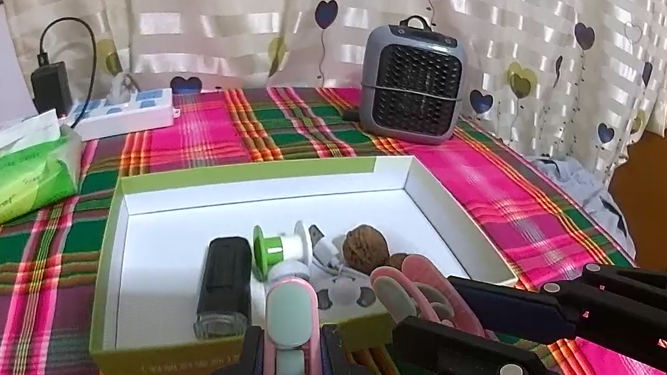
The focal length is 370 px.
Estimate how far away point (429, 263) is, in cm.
13.7
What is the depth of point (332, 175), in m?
0.288
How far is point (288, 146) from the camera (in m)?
0.366
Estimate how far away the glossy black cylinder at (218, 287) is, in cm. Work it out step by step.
True size ≈ 2.8 cm
Opposite edges: (200, 287), (250, 288)
Apparent size = √((250 - 200)² + (288 - 287)²) = 50 px
Depth = focal length × true size / apparent size = 370 × 2.8 / 50 = 20.7 cm
